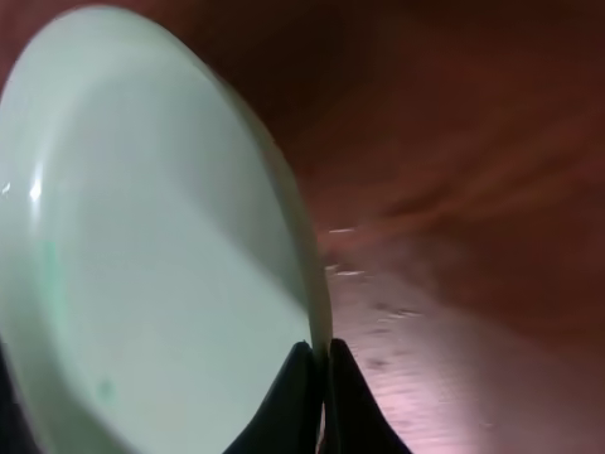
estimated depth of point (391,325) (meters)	0.277
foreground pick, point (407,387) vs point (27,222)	point (27,222)
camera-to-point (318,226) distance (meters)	0.281
